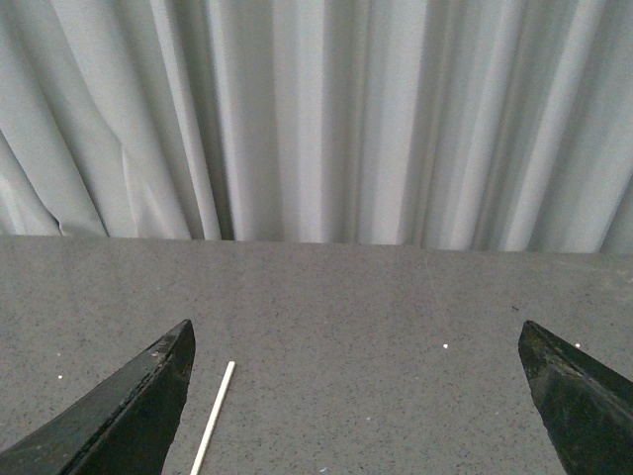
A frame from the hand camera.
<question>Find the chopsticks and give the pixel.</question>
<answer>(213,419)</answer>
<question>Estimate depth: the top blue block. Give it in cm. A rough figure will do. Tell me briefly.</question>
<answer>I don't see the top blue block anywhere in the frame.</answer>
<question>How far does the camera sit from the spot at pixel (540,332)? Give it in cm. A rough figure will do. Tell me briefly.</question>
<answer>I'd say 9 cm.</answer>
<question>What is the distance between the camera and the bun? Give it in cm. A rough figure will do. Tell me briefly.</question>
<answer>There isn't a bun in this view.</answer>
